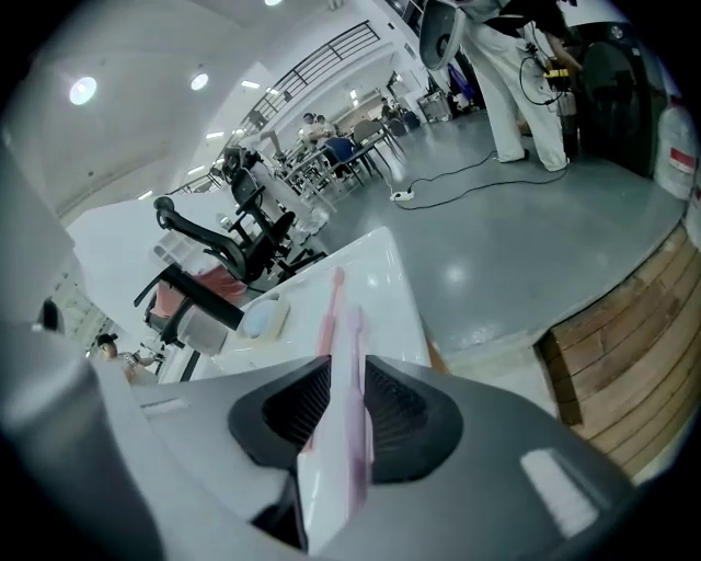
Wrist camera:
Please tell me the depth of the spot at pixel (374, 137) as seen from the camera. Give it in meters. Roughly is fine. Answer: Approx. 2.1 m.
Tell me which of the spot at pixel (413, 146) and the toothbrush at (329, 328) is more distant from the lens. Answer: The spot at pixel (413, 146).
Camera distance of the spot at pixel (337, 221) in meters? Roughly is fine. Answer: Approx. 1.8 m.
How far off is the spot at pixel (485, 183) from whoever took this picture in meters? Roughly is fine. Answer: Approx. 0.8 m.
